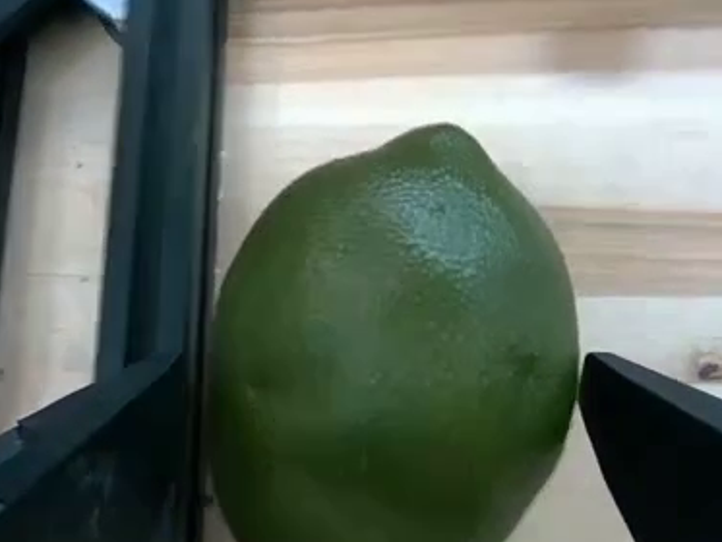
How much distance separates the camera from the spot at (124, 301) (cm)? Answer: approx. 13.8 cm
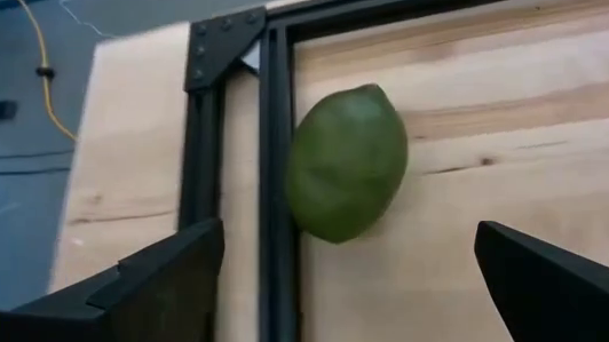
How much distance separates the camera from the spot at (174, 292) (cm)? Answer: approx. 7.7 cm
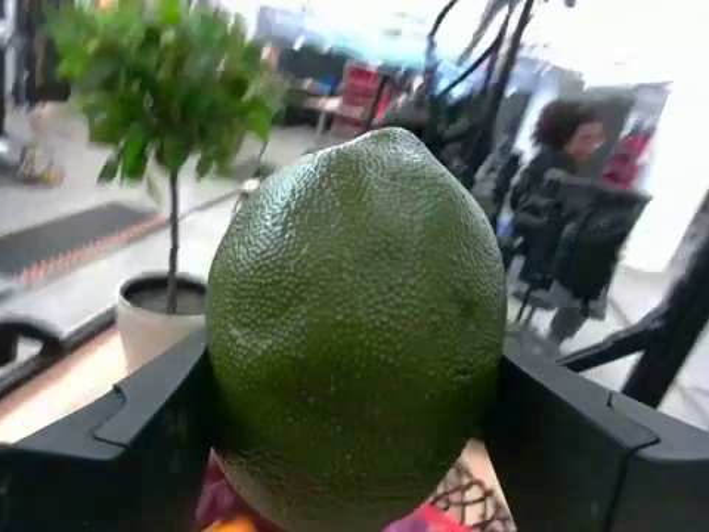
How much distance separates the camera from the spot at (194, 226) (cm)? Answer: approx. 359.5 cm
